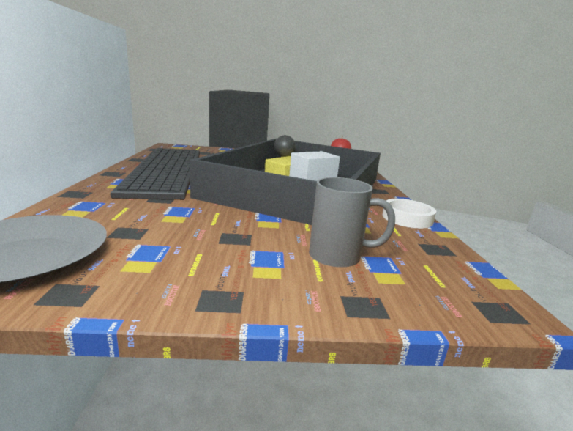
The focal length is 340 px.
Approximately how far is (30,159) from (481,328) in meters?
0.812

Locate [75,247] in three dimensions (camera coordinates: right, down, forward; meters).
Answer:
(-0.268, 0.040, 0.429)

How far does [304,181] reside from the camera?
55.4cm

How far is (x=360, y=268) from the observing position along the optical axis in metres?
0.444

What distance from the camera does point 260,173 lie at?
0.579 m

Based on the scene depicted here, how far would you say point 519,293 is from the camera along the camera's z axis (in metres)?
0.416

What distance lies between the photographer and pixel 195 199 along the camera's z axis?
65.0cm

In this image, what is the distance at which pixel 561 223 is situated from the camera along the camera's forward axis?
2.270m

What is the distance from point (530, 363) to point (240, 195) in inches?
18.30

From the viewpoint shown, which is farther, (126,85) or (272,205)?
(126,85)

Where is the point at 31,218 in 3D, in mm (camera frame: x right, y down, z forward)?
(-350, 3, 463)

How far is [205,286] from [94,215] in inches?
10.98

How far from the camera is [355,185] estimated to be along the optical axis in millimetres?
469

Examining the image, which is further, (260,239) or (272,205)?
(272,205)

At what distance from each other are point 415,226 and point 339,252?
230 mm

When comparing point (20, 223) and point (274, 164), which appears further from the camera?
point (274, 164)

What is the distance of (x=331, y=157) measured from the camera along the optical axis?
0.774 meters
